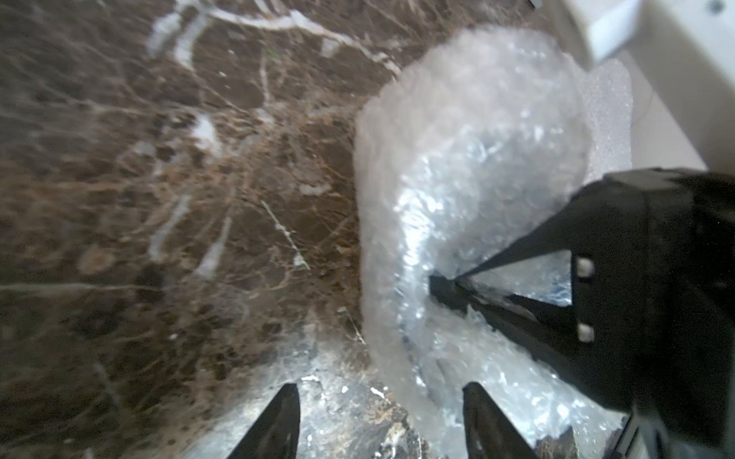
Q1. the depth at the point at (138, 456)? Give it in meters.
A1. 0.096 m or so.

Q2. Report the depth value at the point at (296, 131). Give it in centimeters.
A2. Estimated at 13.4 cm.

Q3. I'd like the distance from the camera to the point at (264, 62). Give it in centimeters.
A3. Looks like 12.8 cm.

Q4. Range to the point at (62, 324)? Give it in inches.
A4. I'd say 3.5 in.

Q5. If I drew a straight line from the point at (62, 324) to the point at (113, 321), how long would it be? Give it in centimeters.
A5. Close to 1.1 cm.

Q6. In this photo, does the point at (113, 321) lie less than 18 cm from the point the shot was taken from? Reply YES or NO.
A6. YES

